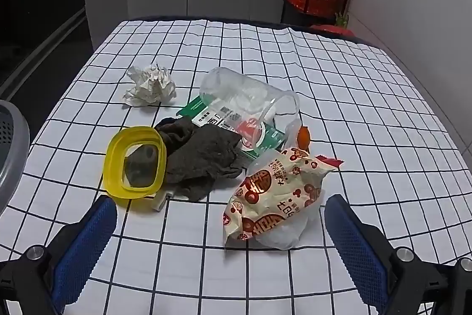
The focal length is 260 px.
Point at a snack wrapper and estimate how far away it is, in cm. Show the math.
Pixel: (271, 195)
Endpoints: (259, 169), (293, 215)
Size in pixels = sqrt((293 - 259)^2 + (215 - 169)^2) = 57 px
Actual size ≈ 4.6 cm
Distance from the camera = focal length * actual size / size in pixels = 260 * 4.6 / 57 = 21.0 cm
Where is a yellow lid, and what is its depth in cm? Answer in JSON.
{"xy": [134, 168], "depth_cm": 25.9}
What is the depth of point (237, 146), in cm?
27.2
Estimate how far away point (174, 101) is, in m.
0.359
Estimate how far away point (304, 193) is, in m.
0.195
